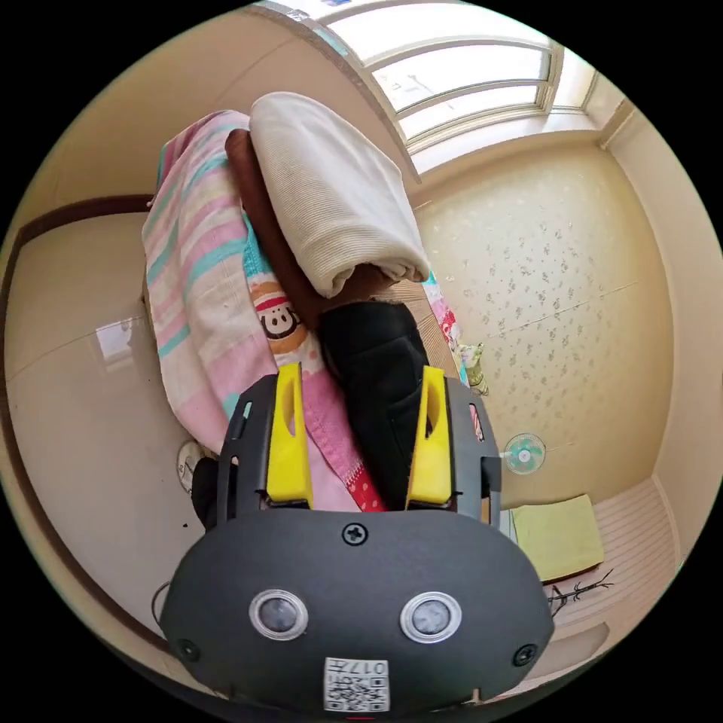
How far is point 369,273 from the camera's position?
340 mm

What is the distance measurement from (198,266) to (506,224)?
2249mm

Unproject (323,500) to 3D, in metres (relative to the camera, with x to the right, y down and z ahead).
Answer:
(-0.049, 0.154, 0.213)

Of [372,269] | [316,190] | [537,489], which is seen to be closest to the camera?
[316,190]

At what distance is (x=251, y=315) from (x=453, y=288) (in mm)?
1983

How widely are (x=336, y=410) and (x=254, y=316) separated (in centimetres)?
14.7

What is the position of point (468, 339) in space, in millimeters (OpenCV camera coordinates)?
(989, -265, 1900)

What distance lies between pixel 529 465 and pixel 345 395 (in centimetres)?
225.8

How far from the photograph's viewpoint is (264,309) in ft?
0.71

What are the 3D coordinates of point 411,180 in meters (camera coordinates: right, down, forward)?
(0.383, -1.560, 1.338)

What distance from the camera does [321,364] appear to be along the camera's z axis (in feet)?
0.84

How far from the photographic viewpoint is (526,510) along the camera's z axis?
1920mm

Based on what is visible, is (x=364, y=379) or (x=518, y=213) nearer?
(x=364, y=379)

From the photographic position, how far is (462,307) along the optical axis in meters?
1.84

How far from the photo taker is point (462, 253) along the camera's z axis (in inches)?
66.03

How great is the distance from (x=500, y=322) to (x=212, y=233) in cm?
212.2

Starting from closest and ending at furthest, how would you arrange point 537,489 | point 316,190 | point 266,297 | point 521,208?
1. point 316,190
2. point 266,297
3. point 521,208
4. point 537,489

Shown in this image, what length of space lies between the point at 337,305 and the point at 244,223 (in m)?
0.17

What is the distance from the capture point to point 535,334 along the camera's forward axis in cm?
159.4

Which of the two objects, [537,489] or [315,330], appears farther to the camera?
[537,489]

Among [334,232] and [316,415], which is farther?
[316,415]

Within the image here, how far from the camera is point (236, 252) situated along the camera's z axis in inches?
8.06

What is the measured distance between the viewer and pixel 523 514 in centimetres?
190.2
